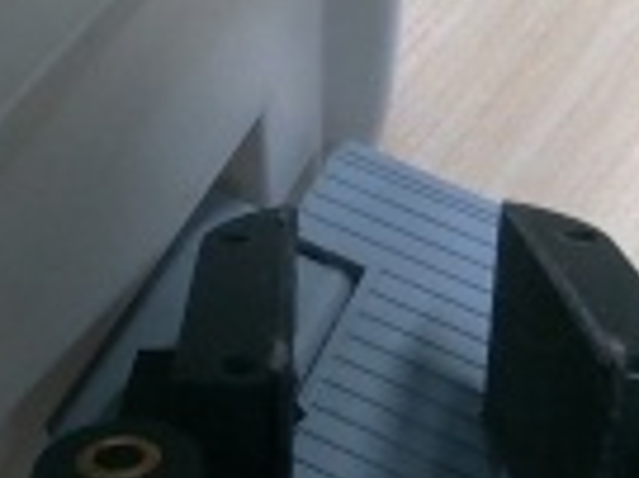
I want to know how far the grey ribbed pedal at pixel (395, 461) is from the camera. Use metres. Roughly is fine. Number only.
0.10

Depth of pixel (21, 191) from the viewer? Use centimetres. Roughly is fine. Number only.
7

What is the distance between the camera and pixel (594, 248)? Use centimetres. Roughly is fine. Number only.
9

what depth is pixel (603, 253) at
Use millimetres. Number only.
88

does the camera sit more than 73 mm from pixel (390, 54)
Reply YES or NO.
YES

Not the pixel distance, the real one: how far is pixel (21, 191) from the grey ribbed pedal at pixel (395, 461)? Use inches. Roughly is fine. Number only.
2

